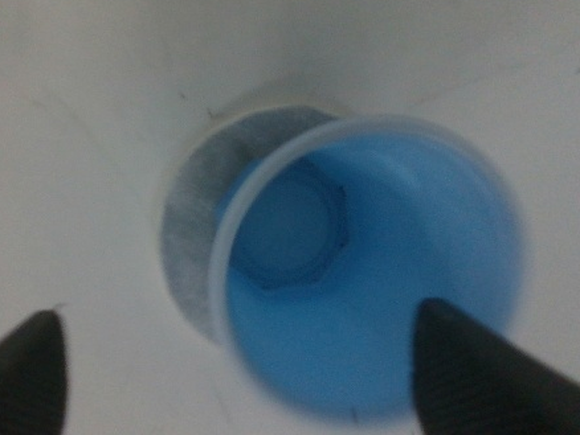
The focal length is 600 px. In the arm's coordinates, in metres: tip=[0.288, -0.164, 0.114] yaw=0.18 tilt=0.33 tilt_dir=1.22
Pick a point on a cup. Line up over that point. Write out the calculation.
Cup: pixel (366, 263)
Going straight down, the gripper lands at: (193, 261)
Error right in the image ~ 0.057 m
Error up in the image ~ -0.003 m
Image right, in the arm's axes = (cos(yaw), sin(yaw)) = (cos(0.18), sin(0.18)) = (0.984, 0.179)
Image up, in the arm's axes = (-sin(yaw), cos(yaw)) = (-0.179, 0.984)
Move = error right * image right + error up * image up = 0.057 * (0.984, 0.179) + (-0.003) * (-0.179, 0.984) = (0.057, 0.007) m
Goal = tip + move = (0.288, -0.164) + (0.057, 0.007) = (0.345, -0.157) m
Distance to move = sqrt(0.057**2 + 0.007**2) = 0.057 m
Lined up to begin with (within 0.02 m)? 0.057 >= 0.02, so no
